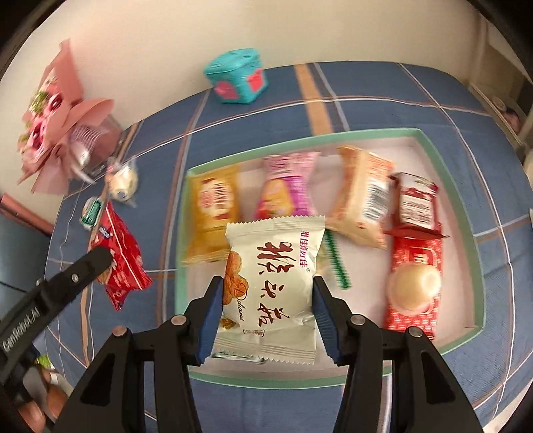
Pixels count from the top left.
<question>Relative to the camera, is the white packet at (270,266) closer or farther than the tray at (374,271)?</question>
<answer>closer</answer>
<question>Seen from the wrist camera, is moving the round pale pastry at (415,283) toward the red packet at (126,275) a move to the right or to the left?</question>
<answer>left</answer>
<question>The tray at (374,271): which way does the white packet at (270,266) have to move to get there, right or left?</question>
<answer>right</answer>
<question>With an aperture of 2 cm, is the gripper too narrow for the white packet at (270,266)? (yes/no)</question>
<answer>yes</answer>
